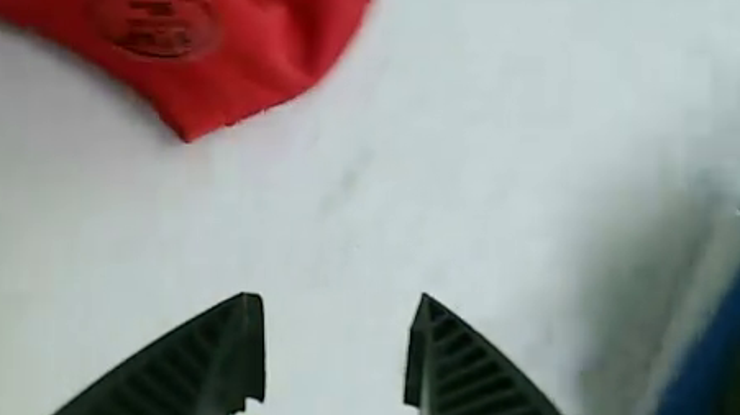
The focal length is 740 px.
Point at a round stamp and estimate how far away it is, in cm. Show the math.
Pixel: (146, 13)
Opposite edges: (92, 20), (219, 20)
Size in pixels = 219 − 92 = 127 px
Physical size ≈ 3.5 cm
Depth = focal length × physical size ÷ size in pixels = 740 × 3.5 ÷ 127 = 20.4 cm
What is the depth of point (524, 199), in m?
0.24
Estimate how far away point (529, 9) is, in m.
0.25
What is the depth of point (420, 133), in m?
0.24
